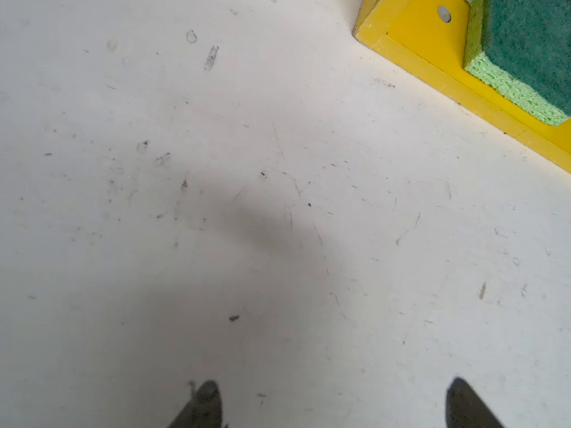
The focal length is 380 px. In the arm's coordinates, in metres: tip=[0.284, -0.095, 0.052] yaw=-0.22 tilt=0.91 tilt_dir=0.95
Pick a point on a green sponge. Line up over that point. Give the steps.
Green sponge: pixel (521, 53)
Where the gripper would land: (278, 376)
Error right in the image ≈ 0.114 m
Error up in the image ≈ 0.141 m
Image right, in the arm's axes = (cos(yaw), sin(yaw)) = (cos(-0.22), sin(-0.22)) = (0.976, -0.218)
Image up, in the arm's axes = (-sin(yaw), cos(yaw)) = (0.218, 0.976)
Move = error right · image right + error up · image up = 0.114 · (0.976, -0.218) + 0.141 · (0.218, 0.976) = (0.142, 0.113) m
New position = tip + move = (0.284, -0.095) + (0.142, 0.113) = (0.426, 0.018) m
Length of the move = √(0.142² + 0.113²) = 0.181 m
Already lined up (within 0.02 m)? 0.181 ≥ 0.02, so no
